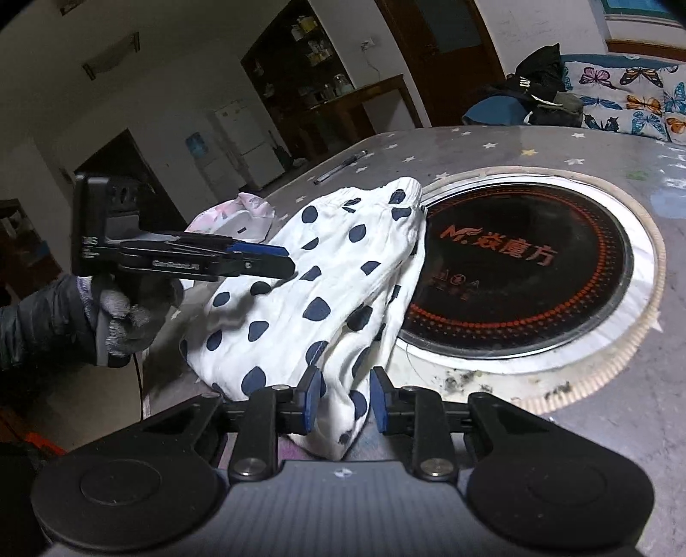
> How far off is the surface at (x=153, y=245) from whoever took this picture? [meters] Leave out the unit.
0.211
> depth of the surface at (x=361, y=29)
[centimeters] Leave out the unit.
217.3
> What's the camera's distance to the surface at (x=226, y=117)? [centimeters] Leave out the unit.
383.6
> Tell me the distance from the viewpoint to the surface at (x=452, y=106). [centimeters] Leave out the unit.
230.6
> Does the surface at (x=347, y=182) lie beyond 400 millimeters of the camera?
Yes
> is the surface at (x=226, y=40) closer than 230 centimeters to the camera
No
